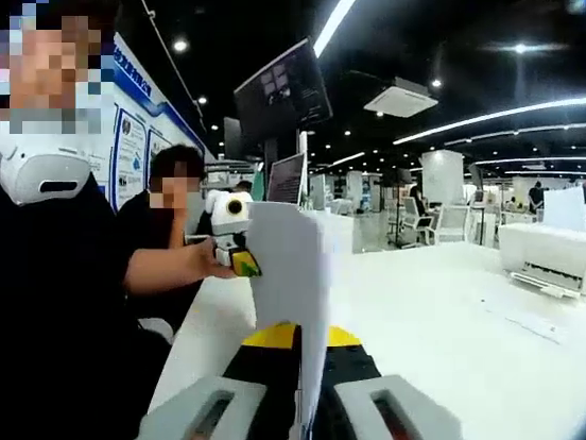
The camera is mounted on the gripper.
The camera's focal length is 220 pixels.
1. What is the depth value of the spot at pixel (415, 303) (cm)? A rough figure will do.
39
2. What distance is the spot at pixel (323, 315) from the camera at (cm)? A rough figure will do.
7
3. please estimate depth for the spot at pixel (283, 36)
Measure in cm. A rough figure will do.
194
